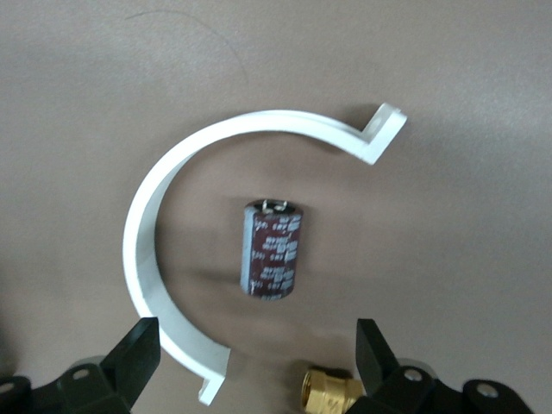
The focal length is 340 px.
(1) how far apart the white curved clip at x=141, y=250 and the electrolytic capacitor at x=273, y=248
Tell me briefly.
Solution: 7.3 cm
(2) Looking at this picture, how long is the electrolytic capacitor? Tell me briefly.
Solution: 5.3 cm or so.
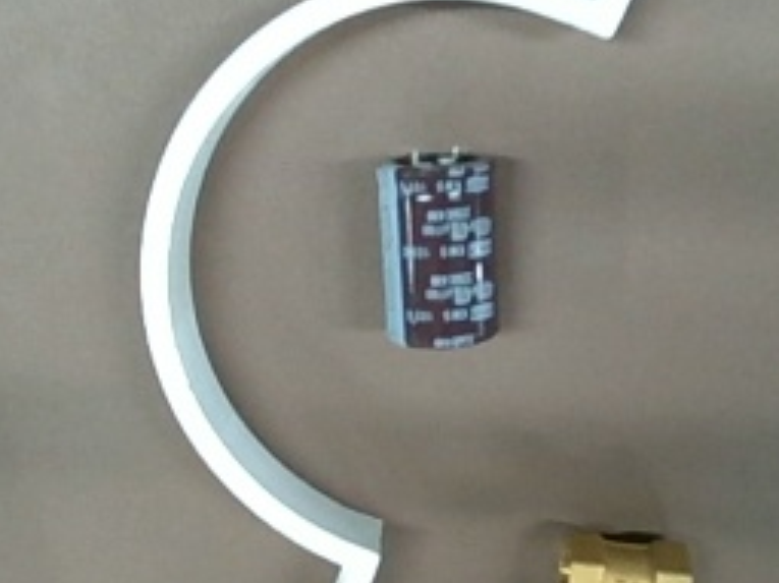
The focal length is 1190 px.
(3) how far apart the electrolytic capacitor at x=444, y=251 and the white arc bracket at x=172, y=315
Tell me briefly.
Solution: 7.3 cm
